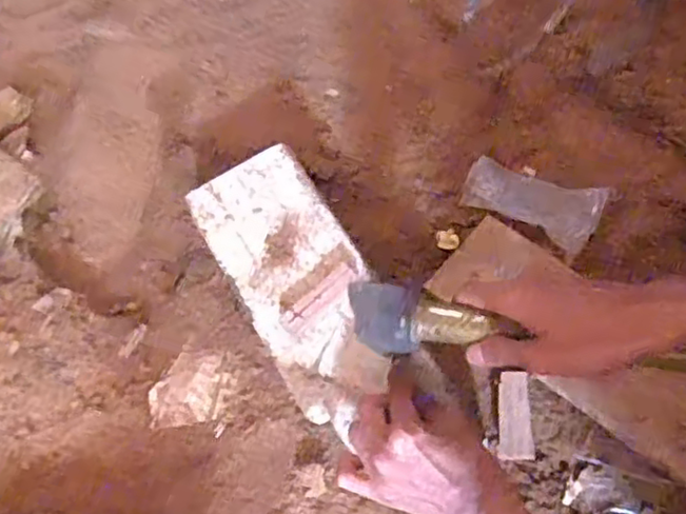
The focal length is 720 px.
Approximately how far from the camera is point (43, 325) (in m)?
0.701

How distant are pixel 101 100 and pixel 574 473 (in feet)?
2.052

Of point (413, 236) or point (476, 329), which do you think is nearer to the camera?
point (476, 329)

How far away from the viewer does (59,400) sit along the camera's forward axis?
677mm

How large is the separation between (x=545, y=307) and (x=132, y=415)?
40.4cm

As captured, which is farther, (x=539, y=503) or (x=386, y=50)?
(x=386, y=50)

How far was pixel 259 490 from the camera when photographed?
634 millimetres

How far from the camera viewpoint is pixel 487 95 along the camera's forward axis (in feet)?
2.554

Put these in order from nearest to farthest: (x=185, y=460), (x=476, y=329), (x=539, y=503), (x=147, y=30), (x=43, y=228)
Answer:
1. (x=476, y=329)
2. (x=539, y=503)
3. (x=185, y=460)
4. (x=43, y=228)
5. (x=147, y=30)

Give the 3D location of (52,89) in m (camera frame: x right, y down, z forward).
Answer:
(-0.324, -0.188, 0.822)

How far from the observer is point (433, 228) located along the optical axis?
70.3 cm

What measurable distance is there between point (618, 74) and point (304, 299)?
0.420 m

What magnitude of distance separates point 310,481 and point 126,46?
0.539 meters

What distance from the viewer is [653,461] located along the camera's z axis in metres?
0.578

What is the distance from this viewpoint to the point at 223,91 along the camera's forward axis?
0.821 meters

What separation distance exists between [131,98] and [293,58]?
18.8 centimetres

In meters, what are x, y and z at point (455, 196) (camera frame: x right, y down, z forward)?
(0.113, -0.061, 0.714)

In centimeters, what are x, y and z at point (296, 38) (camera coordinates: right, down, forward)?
(-5.4, -25.6, 84.4)

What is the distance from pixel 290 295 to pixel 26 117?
0.386m

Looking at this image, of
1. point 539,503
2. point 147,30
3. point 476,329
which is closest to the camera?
point 476,329

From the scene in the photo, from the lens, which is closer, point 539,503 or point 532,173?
point 539,503

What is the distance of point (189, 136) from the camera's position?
803mm

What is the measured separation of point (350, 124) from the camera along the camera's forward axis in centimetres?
79.1
